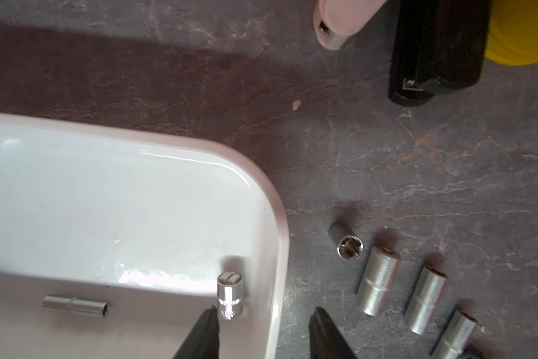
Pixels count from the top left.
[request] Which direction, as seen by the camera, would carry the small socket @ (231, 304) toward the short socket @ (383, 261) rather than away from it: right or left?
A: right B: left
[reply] A
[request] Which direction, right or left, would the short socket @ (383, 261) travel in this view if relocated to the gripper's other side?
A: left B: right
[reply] A
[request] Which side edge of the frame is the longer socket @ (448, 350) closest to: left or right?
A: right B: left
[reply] A
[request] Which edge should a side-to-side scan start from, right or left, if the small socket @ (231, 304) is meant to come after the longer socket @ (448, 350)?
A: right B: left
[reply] A
